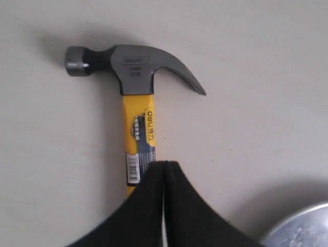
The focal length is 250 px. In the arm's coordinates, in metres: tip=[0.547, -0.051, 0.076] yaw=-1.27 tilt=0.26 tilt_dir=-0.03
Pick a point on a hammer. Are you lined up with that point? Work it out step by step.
Hammer: at (134, 98)
Where the gripper would land: (156, 140)
Error right in the picture ≈ -0.017 m
Error up in the picture ≈ 0.034 m
Picture right, in the arm's axes = (cos(yaw), sin(yaw)) = (cos(-1.27), sin(-1.27)) = (0.296, -0.955)
Picture up, in the arm's axes = (-sin(yaw), cos(yaw)) = (0.955, 0.296)
Move = error right · picture right + error up · picture up = -0.017 · (0.296, -0.955) + 0.034 · (0.955, 0.296) = (0.027, 0.026) m
Goal = tip + move = (0.547, -0.051) + (0.027, 0.026) = (0.574, -0.025) m
Length of the move = √(0.027² + 0.026²) = 0.037 m
Lined up (within 0.02 m)? 0.037 ≥ 0.02, so no
